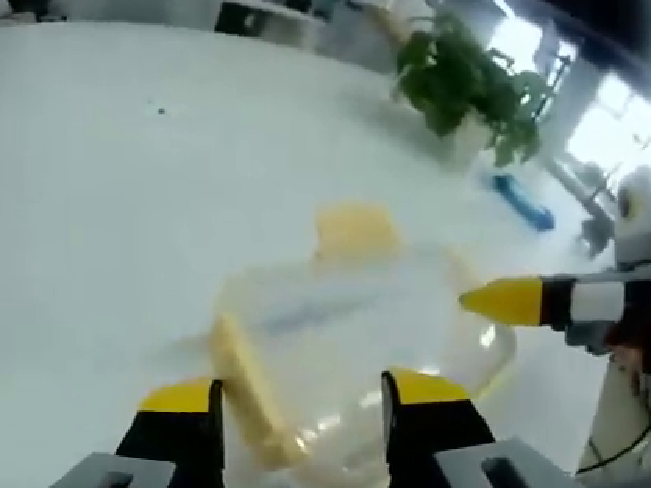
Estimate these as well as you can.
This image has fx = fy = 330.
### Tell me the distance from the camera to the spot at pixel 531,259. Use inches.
19.4

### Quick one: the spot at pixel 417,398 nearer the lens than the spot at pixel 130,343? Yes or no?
yes

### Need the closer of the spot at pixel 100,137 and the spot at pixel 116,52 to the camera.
spot at pixel 100,137

